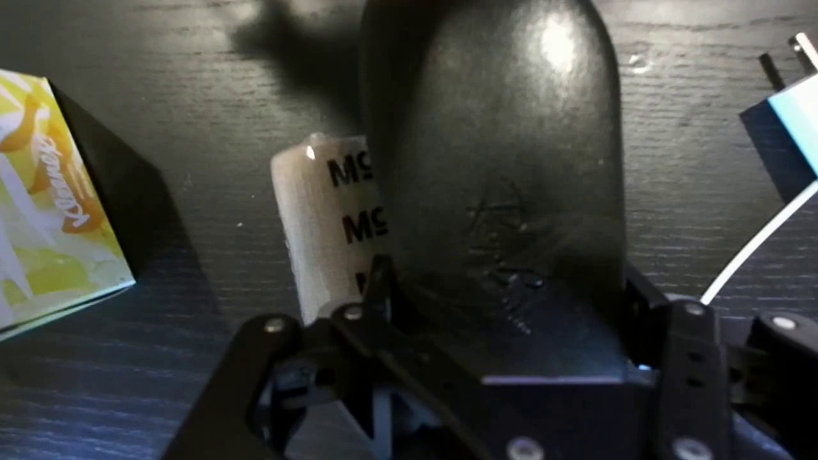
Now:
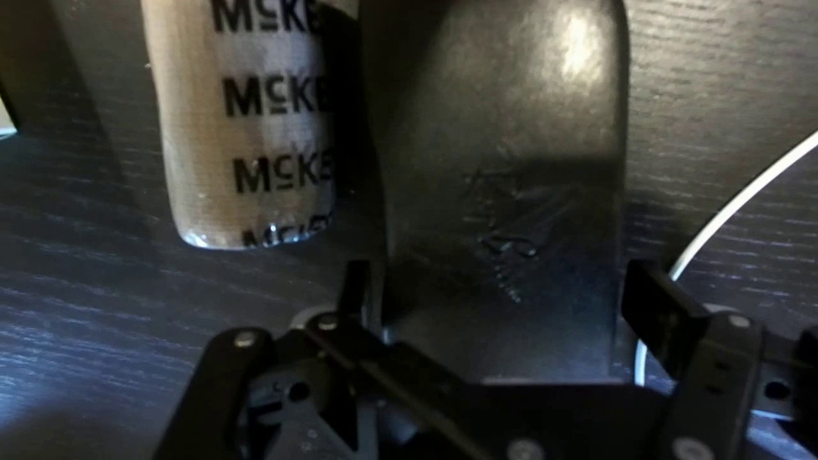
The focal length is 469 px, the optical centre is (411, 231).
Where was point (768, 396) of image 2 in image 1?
on the gripper
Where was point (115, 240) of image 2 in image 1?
[210, 362]
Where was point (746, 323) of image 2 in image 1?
on the gripper
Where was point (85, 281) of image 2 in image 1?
[184, 399]
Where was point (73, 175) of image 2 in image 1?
[178, 312]
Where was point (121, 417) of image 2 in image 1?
out of view
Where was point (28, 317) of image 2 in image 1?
[134, 436]
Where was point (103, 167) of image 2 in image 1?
[203, 304]
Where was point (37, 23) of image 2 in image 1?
[157, 202]
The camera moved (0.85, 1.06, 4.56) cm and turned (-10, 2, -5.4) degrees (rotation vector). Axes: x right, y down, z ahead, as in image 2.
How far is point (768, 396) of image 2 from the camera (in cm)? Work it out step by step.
In image 1: it moves with the camera, so can't triangulate
Estimated depth: about 11.3 cm
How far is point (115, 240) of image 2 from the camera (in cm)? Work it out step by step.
In image 1: (210, 362)
Lens distortion: small
With the camera's turn undone = (210, 362) rotated by (10, -2, 5.4) degrees = (189, 259)
Shift in x = 189 - 115 = 74 px
Pixels from centre = 189 - 411 = -222 px
Depth = (focal length * move right - pixels from centre * move ahead) / shift = (469 * 0.85 - (-222) * 4.56) / 74 = (398.65 - (-1012.32)) / 74 = 1410.97 / 74 = 19.1 cm
